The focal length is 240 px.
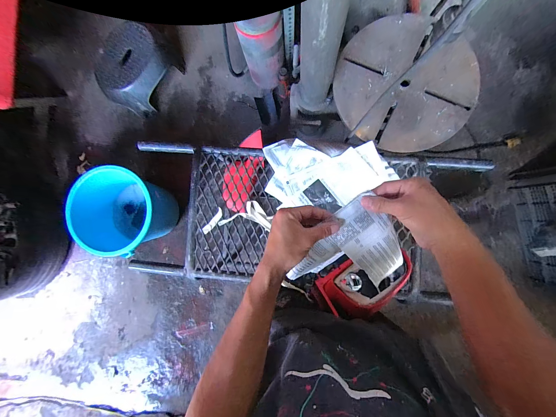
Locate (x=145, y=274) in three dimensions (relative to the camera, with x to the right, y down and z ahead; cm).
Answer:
(-72.7, 36.1, 131.5)

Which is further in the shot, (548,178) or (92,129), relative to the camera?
(92,129)

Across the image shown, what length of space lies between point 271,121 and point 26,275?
1.536 meters

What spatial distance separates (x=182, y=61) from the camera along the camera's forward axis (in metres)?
1.294

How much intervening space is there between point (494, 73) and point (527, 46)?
0.181 m

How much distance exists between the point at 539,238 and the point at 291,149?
1014 mm

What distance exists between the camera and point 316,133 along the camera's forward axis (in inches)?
43.33

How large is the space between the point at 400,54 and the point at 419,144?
10.50 inches

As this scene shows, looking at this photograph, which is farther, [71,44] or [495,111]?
[71,44]

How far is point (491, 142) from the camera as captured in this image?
3.856 ft

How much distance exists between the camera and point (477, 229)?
3.805ft

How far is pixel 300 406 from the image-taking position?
9.49 inches

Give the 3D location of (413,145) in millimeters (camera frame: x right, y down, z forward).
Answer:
(389, -180, 689)

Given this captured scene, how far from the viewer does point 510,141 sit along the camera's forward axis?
116.2 centimetres

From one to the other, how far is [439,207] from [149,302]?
57.49 inches

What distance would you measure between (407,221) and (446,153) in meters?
1.183

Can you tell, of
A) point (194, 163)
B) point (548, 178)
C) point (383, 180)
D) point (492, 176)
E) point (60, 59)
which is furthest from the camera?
point (60, 59)

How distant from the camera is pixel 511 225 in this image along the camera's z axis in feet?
3.666

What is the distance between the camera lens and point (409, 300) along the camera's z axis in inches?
26.24

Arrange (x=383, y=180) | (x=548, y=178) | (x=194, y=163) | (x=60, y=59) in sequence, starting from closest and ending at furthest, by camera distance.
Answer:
(x=383, y=180), (x=194, y=163), (x=548, y=178), (x=60, y=59)

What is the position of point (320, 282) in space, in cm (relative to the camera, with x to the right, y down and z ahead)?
(11.1, 19.1, 62.3)

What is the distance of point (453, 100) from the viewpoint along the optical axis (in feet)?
2.273

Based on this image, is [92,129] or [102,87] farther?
[92,129]
